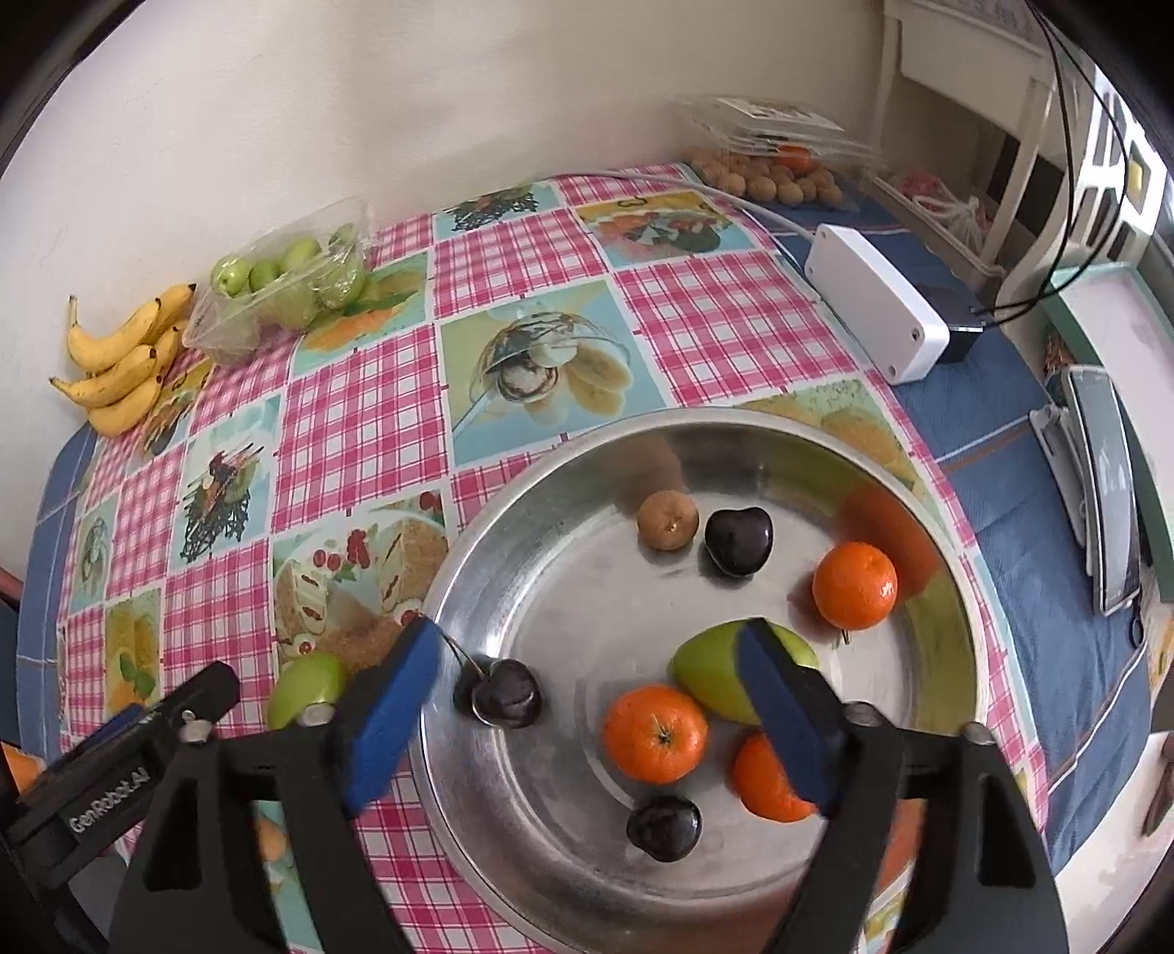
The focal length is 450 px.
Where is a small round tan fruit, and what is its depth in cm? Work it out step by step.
Location: (666, 518)
Edges: (636, 520), (698, 520)
Span in pixels = 698 − 636 = 62 px
True span ≈ 2.6 cm
Depth = focal length × true span / span in pixels = 450 × 2.6 / 62 = 18.9 cm
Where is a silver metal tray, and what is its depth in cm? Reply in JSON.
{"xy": [548, 581], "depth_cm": 19.3}
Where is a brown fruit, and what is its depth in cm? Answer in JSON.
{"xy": [760, 187], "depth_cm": 30.8}
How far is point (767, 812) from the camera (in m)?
0.121
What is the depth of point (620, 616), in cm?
18.6
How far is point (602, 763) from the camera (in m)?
0.160
